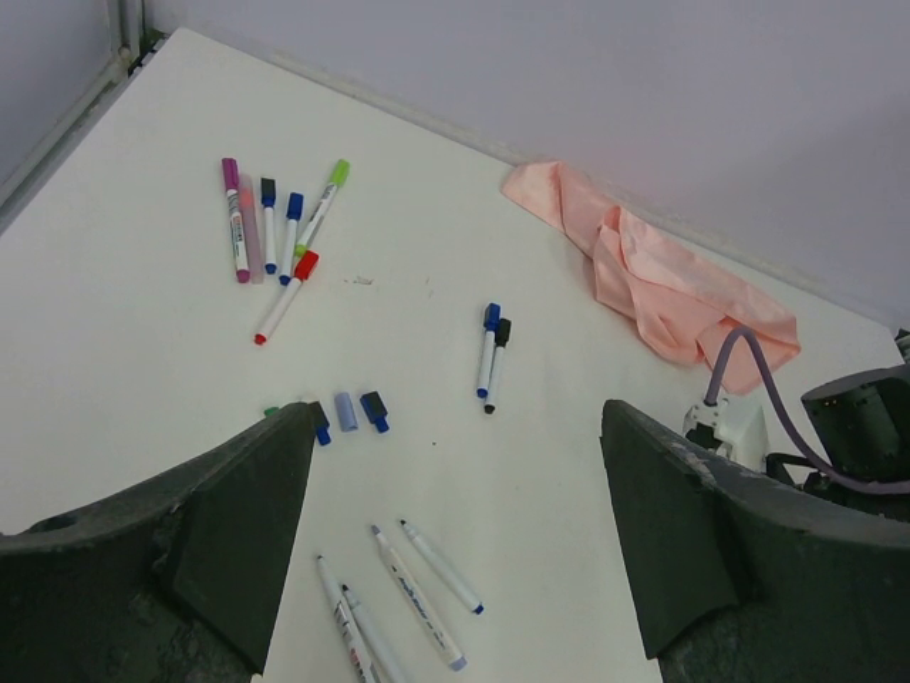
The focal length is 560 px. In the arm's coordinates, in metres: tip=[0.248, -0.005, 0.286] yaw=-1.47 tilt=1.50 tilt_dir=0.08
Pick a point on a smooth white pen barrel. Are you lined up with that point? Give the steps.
Smooth white pen barrel: at (437, 561)
Going straight down, the gripper lands at: (298, 601)
Offset right in the picture ~ 0.094 m
Offset up in the picture ~ 0.033 m
Picture right, in the arm's axes = (cos(yaw), sin(yaw)) = (cos(-1.47), sin(-1.47)) = (0.101, -0.995)
Picture up, in the arm's axes = (-sin(yaw), cos(yaw)) = (0.995, 0.101)
Move = offset right * picture right + offset up * picture up = 0.094 * (0.101, -0.995) + 0.033 * (0.995, 0.101) = (0.042, -0.090) m
Target = tip + move = (0.248, -0.005) + (0.042, -0.090) = (0.290, -0.095) m
Length of the move = sqrt(0.042**2 + (-0.090)**2) = 0.099 m
Lined up (within 0.02 m)? 0.099 >= 0.02, so no
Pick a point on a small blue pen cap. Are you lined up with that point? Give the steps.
Small blue pen cap: at (491, 319)
Going straight down, the gripper lands at: (298, 601)
Offset right in the picture ~ 0.141 m
Offset up in the picture ~ 0.263 m
Picture right, in the arm's axes = (cos(yaw), sin(yaw)) = (cos(-1.47), sin(-1.47)) = (0.101, -0.995)
Picture up, in the arm's axes = (-sin(yaw), cos(yaw)) = (0.995, 0.101)
Move = offset right * picture right + offset up * picture up = 0.141 * (0.101, -0.995) + 0.263 * (0.995, 0.101) = (0.276, -0.114) m
Target = tip + move = (0.248, -0.005) + (0.276, -0.114) = (0.524, -0.119) m
Length of the move = sqrt(0.276**2 + (-0.114)**2) = 0.299 m
Lined up (within 0.02 m)? 0.299 >= 0.02, so no
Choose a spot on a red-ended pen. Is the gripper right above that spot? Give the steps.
Red-ended pen: at (302, 273)
Going straight down, the gripper lands at: (298, 601)
Offset right in the picture ~ -0.041 m
Offset up in the picture ~ 0.259 m
Picture right, in the arm's axes = (cos(yaw), sin(yaw)) = (cos(-1.47), sin(-1.47)) = (0.101, -0.995)
Picture up, in the arm's axes = (-sin(yaw), cos(yaw)) = (0.995, 0.101)
Move = offset right * picture right + offset up * picture up = -0.041 * (0.101, -0.995) + 0.259 * (0.995, 0.101) = (0.254, 0.067) m
Target = tip + move = (0.248, -0.005) + (0.254, 0.067) = (0.502, 0.062) m
Length of the move = sqrt(0.254**2 + 0.067**2) = 0.263 m
Lined up (within 0.02 m)? 0.263 >= 0.02, so no
